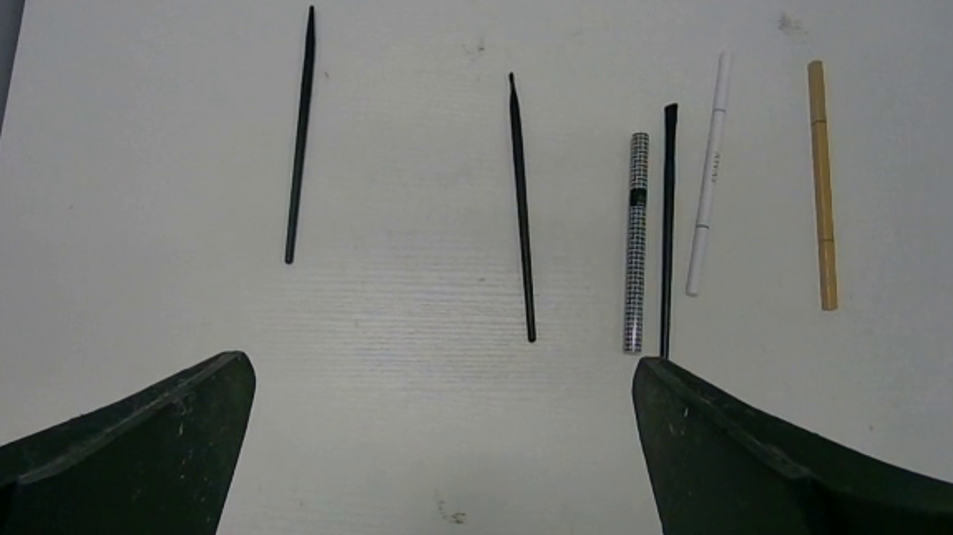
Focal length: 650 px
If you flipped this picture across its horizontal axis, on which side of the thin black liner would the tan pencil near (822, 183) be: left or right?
right
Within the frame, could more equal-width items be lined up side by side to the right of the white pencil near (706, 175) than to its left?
no
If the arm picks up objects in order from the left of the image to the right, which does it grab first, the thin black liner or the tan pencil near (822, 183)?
the thin black liner
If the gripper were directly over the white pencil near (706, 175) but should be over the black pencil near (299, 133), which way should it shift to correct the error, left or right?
left
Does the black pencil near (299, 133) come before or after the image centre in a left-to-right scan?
before
